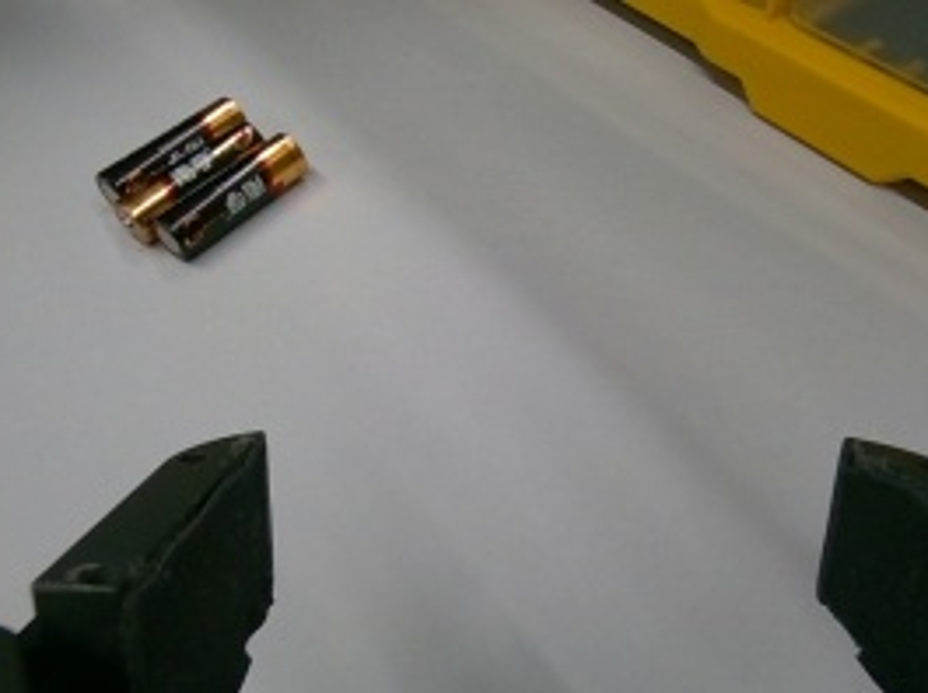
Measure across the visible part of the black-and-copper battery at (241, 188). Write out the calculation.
True span ≈ 5.0 cm
Edge pixels: (164, 244), (298, 148)
Span in the image = √((298 - 164)² + (244 - 148)²) = 165 px
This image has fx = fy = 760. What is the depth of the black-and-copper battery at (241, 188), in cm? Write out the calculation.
Distance from the camera = focal length · true span / span in the image = 760 · 5.0 / 165 = 23.0 cm
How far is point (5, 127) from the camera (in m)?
0.263
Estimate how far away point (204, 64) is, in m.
0.281
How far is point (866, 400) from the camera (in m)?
0.188
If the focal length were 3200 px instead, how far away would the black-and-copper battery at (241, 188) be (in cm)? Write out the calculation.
Distance from the camera = focal length · true span / span in the image = 3200 · 5.0 / 165 = 97.0 cm
